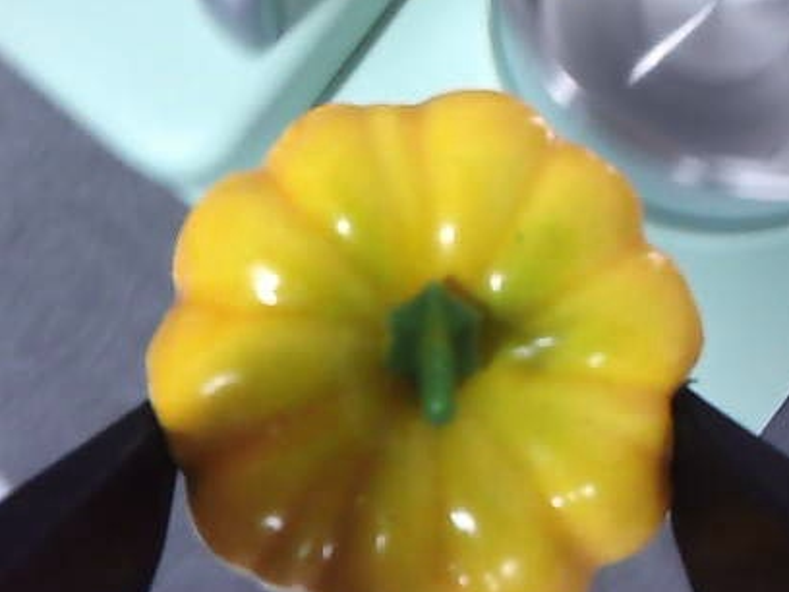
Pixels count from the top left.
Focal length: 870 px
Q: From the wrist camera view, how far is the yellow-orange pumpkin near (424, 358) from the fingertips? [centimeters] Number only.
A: 2.7
